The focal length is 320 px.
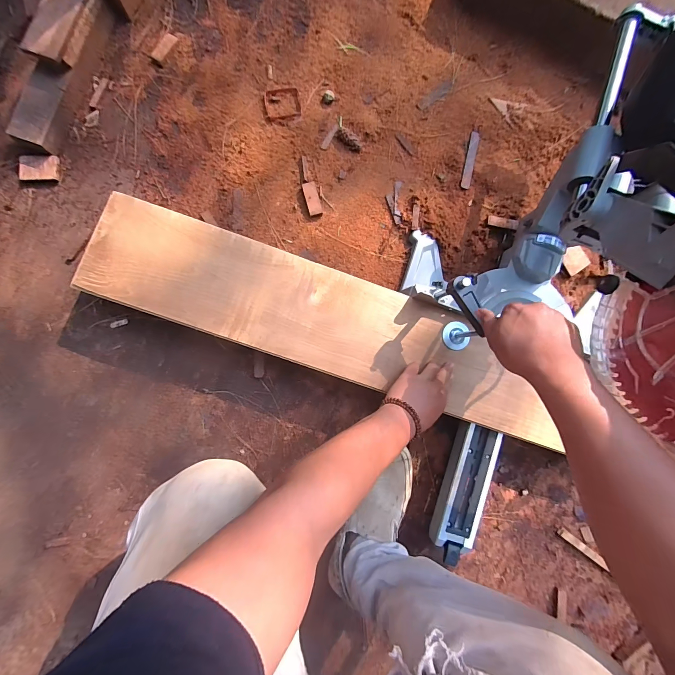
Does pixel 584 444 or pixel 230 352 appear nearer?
pixel 584 444

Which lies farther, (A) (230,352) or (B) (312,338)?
(A) (230,352)

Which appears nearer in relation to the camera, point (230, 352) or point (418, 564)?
point (418, 564)

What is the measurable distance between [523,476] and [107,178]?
1.047 meters

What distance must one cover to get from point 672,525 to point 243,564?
300mm

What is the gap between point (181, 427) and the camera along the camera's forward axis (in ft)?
1.980

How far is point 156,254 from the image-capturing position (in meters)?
0.545

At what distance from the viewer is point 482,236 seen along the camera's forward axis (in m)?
0.689

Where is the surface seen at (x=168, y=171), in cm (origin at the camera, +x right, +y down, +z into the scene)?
(-34.9, -34.2, 66.9)

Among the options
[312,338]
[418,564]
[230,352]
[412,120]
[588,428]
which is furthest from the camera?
[412,120]

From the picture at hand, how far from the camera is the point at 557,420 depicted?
31.8 cm

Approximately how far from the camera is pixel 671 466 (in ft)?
0.836

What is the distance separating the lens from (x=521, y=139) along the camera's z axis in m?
0.724

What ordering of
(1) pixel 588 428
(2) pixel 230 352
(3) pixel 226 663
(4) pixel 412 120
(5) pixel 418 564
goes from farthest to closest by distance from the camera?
1. (4) pixel 412 120
2. (2) pixel 230 352
3. (5) pixel 418 564
4. (1) pixel 588 428
5. (3) pixel 226 663

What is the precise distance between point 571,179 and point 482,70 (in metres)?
0.410

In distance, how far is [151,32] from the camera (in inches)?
28.00

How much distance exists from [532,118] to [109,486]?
3.825 ft

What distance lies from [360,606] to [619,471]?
0.395 metres

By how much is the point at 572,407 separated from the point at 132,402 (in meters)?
0.685

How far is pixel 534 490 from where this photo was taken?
659 mm

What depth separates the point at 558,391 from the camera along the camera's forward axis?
1.043 ft

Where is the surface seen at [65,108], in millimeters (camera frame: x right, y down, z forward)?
(-548, -462, 653)

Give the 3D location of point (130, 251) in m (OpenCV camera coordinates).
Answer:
(-0.347, -0.145, 0.544)
